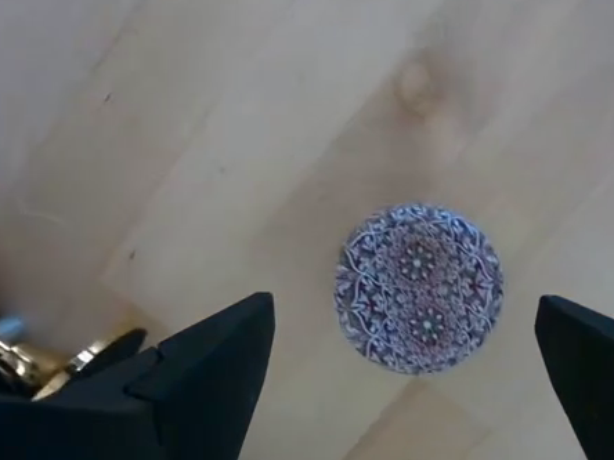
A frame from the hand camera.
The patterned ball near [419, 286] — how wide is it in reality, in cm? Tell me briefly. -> The patterned ball near [419, 286] measures 6.1 centimetres across.
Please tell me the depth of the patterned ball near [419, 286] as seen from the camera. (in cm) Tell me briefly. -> Looking through the camera, the patterned ball near [419, 286] is about 16.2 centimetres away.
